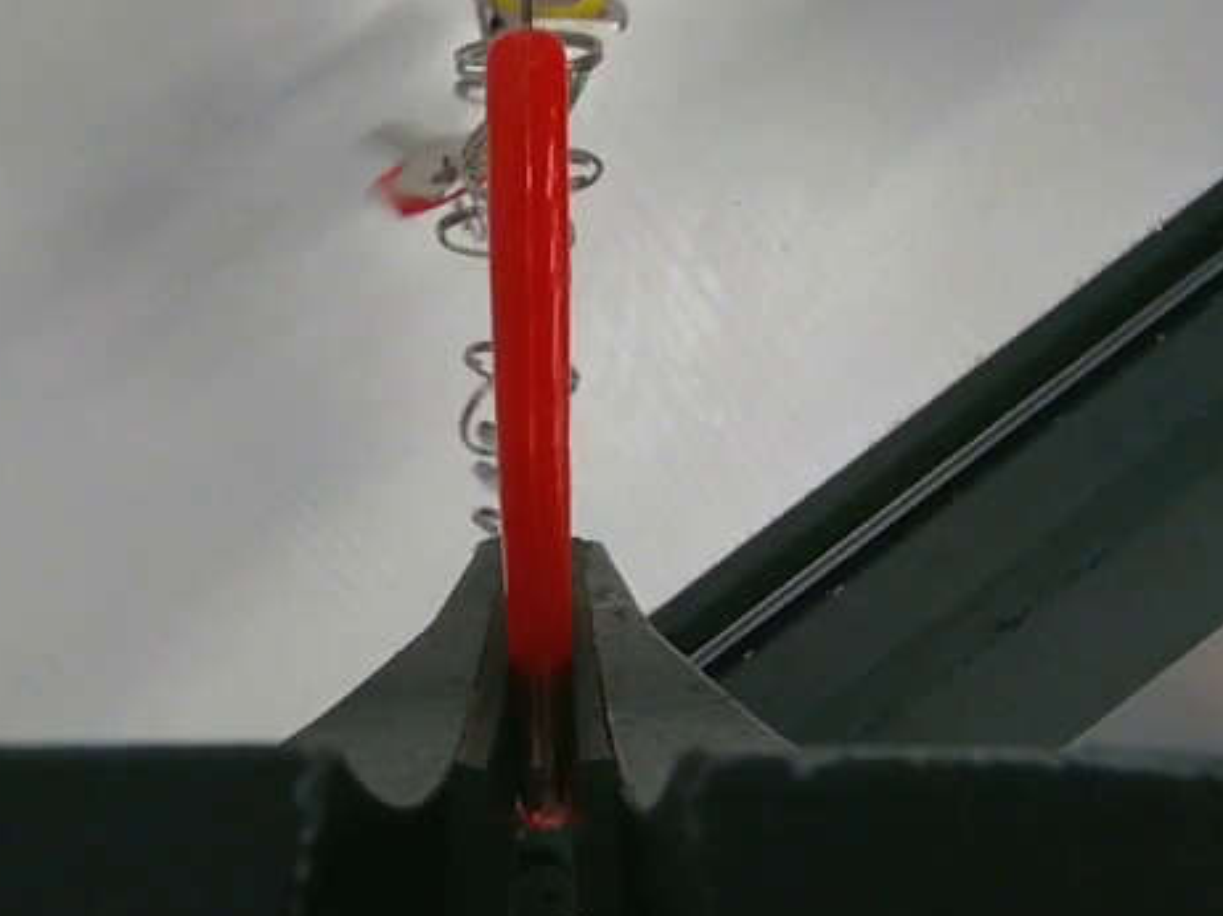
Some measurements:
What's the distance to the red crescent grip from the camera position? Answer in cm.
7.9
Can u tell how long the red crescent grip is
Answer in cm.
5.9
